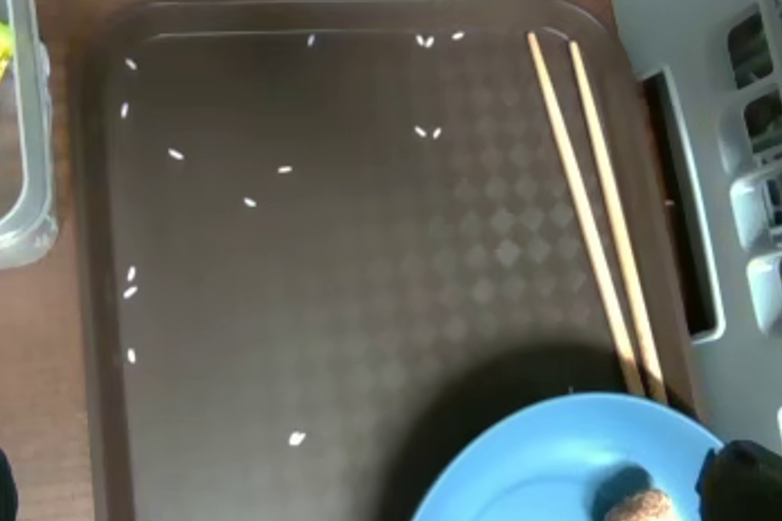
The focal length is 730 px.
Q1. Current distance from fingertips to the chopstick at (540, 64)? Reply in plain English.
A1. Looks like 35.3 centimetres.

